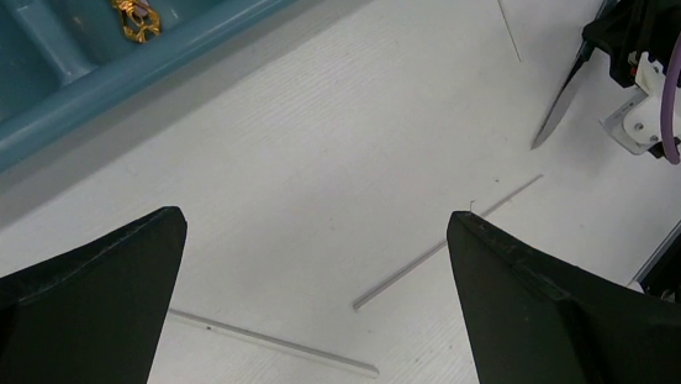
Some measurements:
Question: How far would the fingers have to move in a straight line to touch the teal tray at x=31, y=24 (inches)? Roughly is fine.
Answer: 9 inches.

